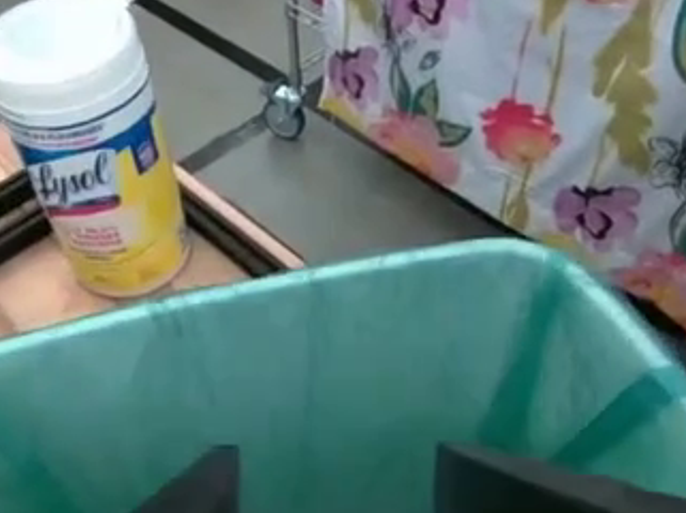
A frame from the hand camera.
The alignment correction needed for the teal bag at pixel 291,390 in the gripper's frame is 0.4 cm to the left and 4.0 cm down.
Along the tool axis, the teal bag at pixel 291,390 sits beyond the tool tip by 12.2 cm.
